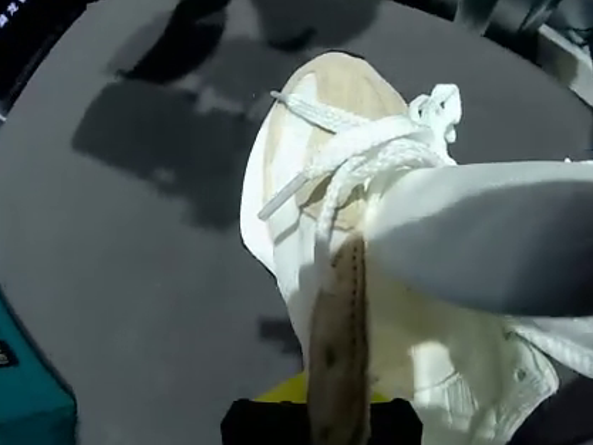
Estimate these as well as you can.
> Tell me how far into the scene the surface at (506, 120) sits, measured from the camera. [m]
0.240 m
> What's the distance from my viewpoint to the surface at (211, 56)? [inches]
12.4 in
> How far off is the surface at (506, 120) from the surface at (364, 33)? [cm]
18.3 cm
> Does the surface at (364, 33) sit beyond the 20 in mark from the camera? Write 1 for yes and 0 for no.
0
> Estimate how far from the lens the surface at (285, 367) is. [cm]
21.7 cm
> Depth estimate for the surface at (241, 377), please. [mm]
221 mm
